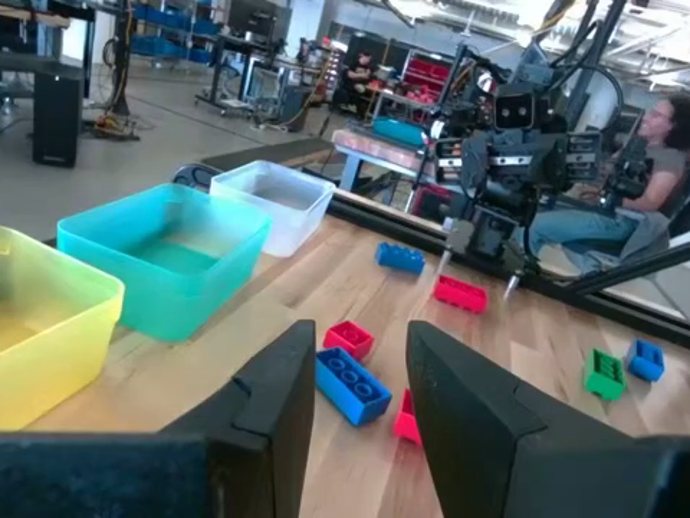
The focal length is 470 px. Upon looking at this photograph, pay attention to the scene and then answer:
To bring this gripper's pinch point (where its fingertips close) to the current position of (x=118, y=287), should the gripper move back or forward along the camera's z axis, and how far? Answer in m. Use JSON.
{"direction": "forward", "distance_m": 0.189}

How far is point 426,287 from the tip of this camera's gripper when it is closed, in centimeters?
51.7

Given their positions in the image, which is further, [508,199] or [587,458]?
[508,199]

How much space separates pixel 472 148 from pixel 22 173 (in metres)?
3.09

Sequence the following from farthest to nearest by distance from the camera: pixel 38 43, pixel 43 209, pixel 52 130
pixel 38 43, pixel 52 130, pixel 43 209

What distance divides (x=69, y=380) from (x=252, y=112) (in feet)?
18.40

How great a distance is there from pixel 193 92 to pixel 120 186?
3302 mm

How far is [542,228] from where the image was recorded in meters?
0.71

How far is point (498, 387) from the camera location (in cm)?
7.4

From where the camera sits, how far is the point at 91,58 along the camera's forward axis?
4.32 metres

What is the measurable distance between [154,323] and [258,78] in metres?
5.38

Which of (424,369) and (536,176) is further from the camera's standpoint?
(536,176)

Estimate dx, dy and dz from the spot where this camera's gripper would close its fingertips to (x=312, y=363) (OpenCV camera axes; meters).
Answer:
(-0.012, 0.000, -0.022)

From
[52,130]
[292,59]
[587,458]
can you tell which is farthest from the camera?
[292,59]

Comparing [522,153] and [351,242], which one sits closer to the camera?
[522,153]

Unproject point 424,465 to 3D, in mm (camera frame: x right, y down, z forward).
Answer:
(55, 143, 324)

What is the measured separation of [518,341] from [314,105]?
5075 millimetres

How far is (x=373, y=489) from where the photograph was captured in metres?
0.29

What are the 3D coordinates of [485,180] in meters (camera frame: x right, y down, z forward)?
(0.192, -0.108, 0.650)

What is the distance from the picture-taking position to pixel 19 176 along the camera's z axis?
273.3 centimetres

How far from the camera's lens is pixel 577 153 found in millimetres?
563

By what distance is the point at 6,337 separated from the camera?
0.31 meters

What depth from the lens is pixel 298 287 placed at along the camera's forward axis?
513 millimetres

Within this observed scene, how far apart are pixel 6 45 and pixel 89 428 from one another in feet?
13.77

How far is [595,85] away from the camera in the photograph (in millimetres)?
605

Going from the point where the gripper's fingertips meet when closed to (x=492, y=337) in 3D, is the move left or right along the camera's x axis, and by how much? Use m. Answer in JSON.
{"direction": "right", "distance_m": 0.162}

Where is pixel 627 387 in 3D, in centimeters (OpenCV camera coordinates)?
(31.2, 14.2, 52.2)
